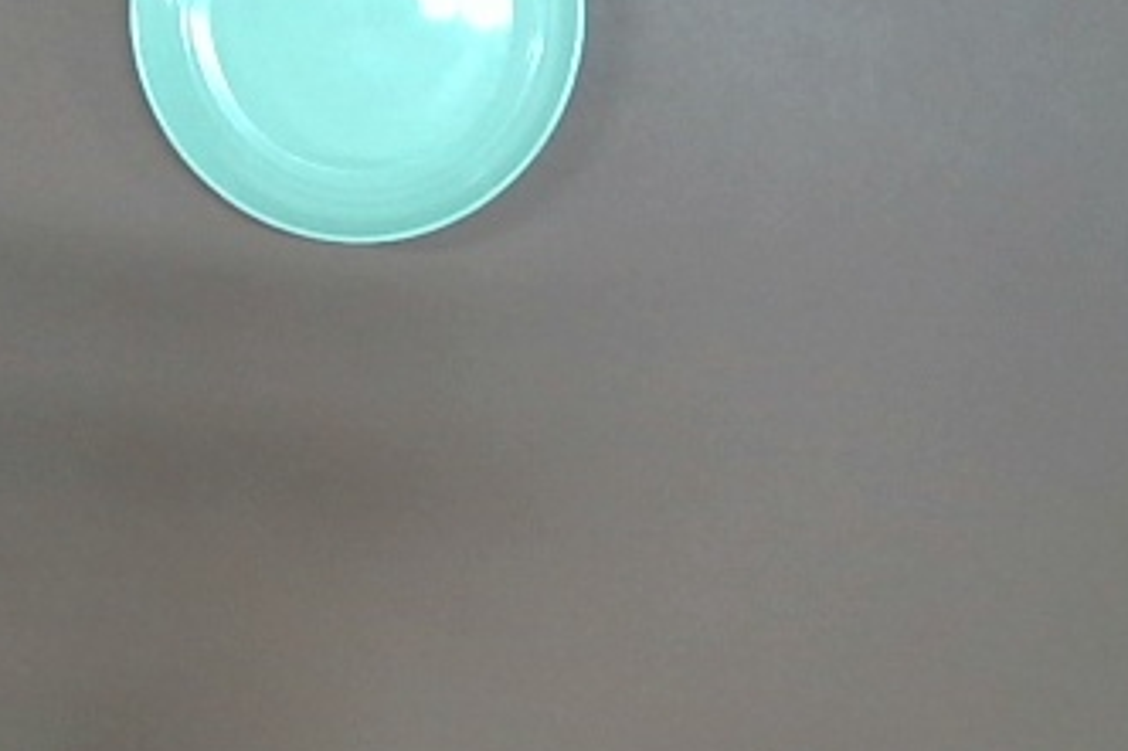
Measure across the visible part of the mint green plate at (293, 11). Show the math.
True size ≈ 19.7 cm
Endpoints: (134, 11), (582, 11)
Size in pixels = 582 - 134 = 448 px
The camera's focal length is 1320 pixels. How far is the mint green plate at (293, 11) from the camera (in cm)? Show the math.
Depth = focal length × true size / size in pixels = 1320 × 19.7 / 448 = 58.0 cm
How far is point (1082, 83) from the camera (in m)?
0.589
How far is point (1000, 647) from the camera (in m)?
0.631
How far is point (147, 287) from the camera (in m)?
0.619
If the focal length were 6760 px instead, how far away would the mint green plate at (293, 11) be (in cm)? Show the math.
Depth = focal length × true size / size in pixels = 6760 × 19.7 / 448 = 297.3 cm
